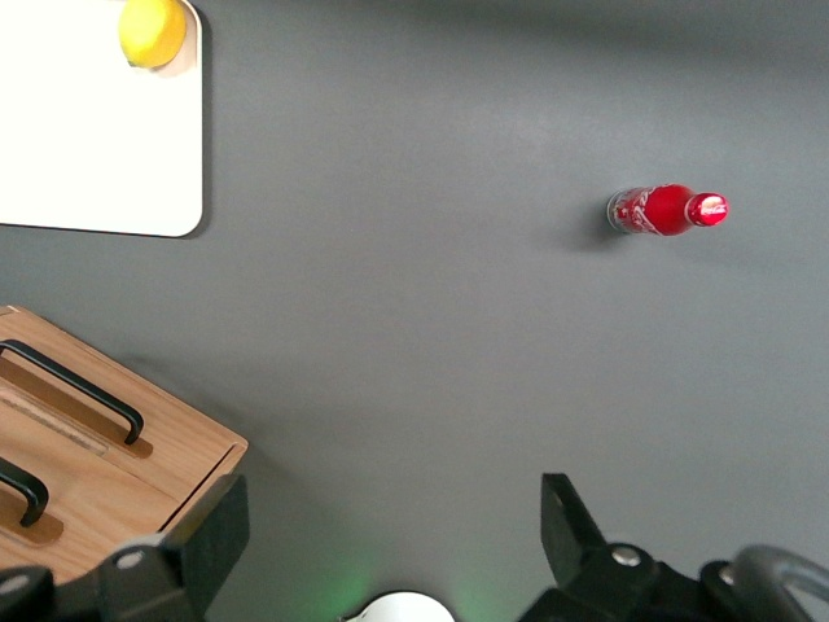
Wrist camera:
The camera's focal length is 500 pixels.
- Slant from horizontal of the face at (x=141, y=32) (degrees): 5
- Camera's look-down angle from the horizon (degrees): 79
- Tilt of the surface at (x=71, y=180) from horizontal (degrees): 0
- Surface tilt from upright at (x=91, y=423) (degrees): 2
